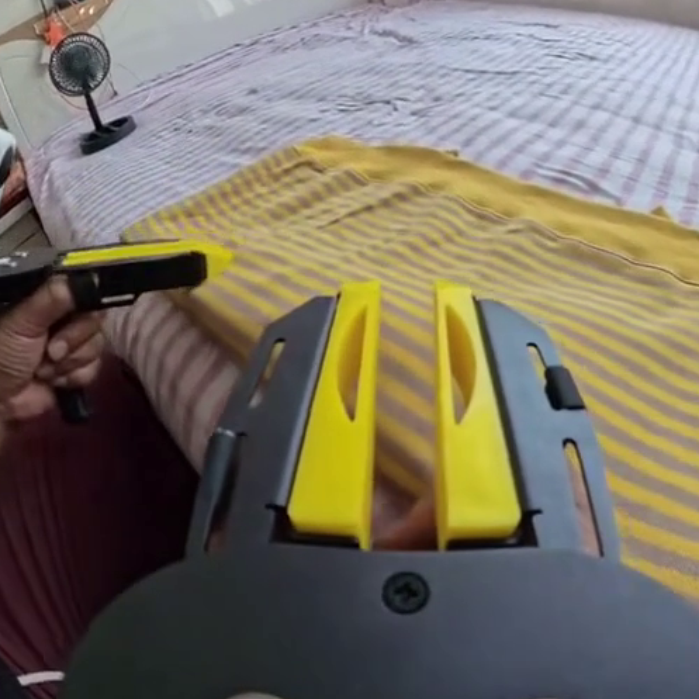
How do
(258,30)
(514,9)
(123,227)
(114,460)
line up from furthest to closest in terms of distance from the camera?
(258,30)
(514,9)
(123,227)
(114,460)

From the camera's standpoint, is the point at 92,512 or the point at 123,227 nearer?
the point at 92,512

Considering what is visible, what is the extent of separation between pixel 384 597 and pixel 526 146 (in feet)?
2.378

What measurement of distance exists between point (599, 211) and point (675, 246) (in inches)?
4.33

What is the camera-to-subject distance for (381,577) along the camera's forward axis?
53 mm

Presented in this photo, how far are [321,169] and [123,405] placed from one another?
485 millimetres

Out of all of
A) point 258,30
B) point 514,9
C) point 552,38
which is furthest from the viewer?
point 258,30

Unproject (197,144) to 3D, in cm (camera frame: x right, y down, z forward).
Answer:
(-44.2, -54.9, 96.3)

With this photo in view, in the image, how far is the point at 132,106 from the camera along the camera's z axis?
144.9cm

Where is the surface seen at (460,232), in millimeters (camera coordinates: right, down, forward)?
(132, -139, 442)

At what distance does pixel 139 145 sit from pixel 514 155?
3.822 ft

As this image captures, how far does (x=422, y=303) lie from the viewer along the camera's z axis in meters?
0.321

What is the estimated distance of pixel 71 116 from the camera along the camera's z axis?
1.516 meters

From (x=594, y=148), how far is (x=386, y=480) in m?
0.661

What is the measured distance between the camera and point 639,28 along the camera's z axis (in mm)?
1118

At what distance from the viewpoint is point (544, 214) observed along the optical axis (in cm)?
43.2

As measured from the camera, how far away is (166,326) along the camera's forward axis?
49.1 cm

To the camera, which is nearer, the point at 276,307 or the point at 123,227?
the point at 276,307

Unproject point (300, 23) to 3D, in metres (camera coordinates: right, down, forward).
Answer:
(-0.398, -2.062, 1.977)

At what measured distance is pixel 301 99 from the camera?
1027mm

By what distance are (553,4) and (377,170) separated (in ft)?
8.317

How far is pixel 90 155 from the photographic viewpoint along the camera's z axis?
1.151m

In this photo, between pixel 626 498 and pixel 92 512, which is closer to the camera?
pixel 626 498
